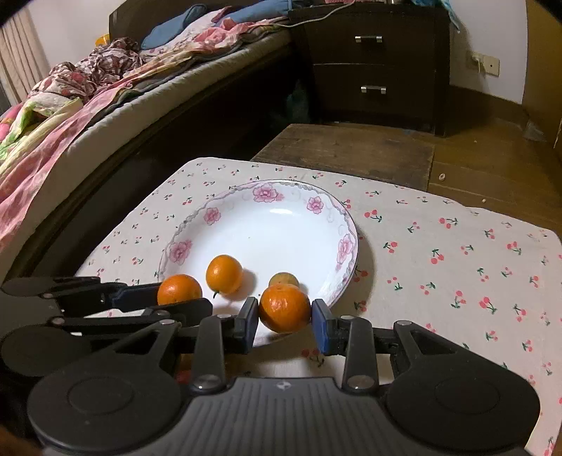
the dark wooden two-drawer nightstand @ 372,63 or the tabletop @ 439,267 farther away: dark wooden two-drawer nightstand
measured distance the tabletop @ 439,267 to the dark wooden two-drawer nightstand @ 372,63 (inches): 32.7
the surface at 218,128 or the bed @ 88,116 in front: bed @ 88,116
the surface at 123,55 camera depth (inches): 31.2
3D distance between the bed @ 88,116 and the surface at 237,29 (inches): 19.0
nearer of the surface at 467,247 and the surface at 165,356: surface at 165,356
